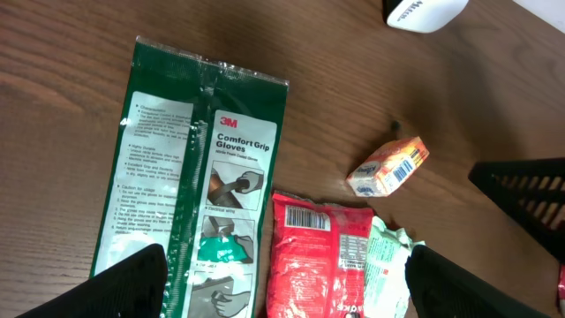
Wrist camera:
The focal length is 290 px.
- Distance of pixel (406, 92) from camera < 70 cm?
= Yep.
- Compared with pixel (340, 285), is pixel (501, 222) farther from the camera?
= Yep.
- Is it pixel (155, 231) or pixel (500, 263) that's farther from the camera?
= pixel (500, 263)
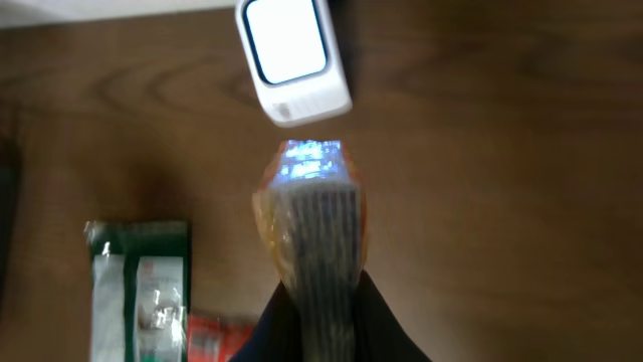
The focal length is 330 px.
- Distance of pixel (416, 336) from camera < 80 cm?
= Yep.
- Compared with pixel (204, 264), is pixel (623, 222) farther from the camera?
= Nope.
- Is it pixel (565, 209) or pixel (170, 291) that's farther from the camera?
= pixel (170, 291)
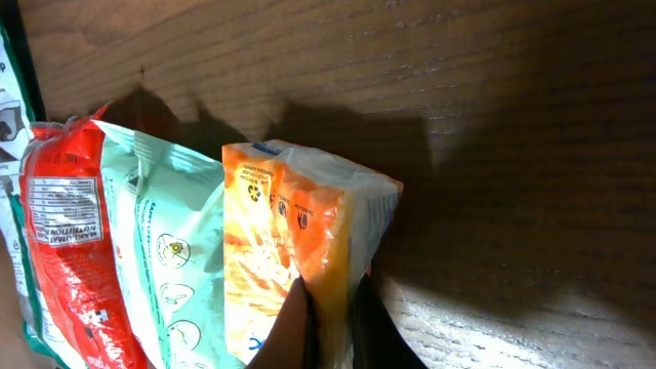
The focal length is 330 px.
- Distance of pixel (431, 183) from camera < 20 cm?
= Yep.
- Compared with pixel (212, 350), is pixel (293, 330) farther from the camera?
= Nope.
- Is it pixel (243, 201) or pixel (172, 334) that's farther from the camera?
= pixel (172, 334)
